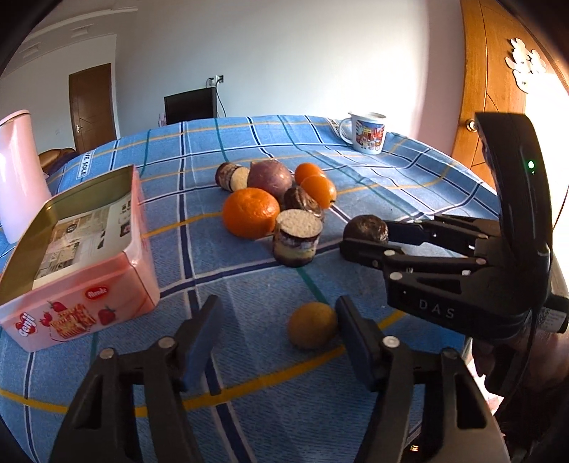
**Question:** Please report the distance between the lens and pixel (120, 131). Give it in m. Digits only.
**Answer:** 2.878

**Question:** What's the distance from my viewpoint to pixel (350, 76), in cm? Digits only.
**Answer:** 91.3

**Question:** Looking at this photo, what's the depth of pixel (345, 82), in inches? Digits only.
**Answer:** 37.4

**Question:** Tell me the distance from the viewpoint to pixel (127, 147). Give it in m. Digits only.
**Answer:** 0.341

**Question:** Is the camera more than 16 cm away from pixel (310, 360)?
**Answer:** No

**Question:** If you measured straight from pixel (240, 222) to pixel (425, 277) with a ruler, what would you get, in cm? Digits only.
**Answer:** 13.0

